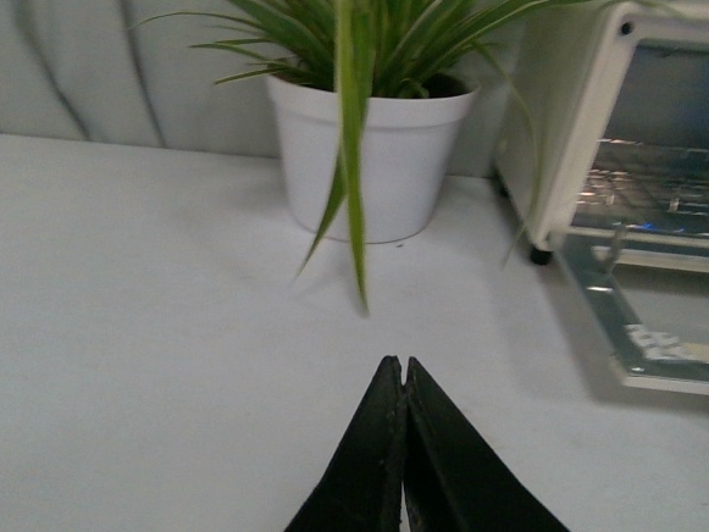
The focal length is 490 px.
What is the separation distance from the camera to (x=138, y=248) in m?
0.40

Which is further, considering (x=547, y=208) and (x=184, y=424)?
(x=547, y=208)

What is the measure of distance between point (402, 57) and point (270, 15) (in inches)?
4.02

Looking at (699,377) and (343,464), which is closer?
(343,464)

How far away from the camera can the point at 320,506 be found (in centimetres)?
6.0

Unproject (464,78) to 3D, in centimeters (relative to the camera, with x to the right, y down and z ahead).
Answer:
(9.5, -16.1, 42.4)

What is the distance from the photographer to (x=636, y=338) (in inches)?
10.98

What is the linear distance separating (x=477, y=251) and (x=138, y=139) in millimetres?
427

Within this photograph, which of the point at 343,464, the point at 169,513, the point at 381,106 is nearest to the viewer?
the point at 343,464

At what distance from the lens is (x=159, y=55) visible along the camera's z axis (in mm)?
528

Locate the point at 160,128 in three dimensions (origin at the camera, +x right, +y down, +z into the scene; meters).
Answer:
(-0.232, -0.164, 0.583)

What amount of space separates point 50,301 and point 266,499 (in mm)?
221

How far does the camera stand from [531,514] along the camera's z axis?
6.0 cm

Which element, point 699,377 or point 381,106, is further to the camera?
point 381,106

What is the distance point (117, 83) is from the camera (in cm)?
54.5

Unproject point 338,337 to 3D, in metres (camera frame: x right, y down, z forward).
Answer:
(-0.011, 0.048, 0.323)

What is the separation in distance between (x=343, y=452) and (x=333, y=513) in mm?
11

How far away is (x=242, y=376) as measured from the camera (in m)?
0.29

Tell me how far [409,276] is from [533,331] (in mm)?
103

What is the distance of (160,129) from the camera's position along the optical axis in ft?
1.92

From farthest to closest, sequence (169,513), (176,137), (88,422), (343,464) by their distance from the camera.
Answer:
(176,137) > (88,422) > (169,513) > (343,464)

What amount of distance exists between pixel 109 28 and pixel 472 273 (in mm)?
447

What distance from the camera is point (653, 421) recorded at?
0.28 m
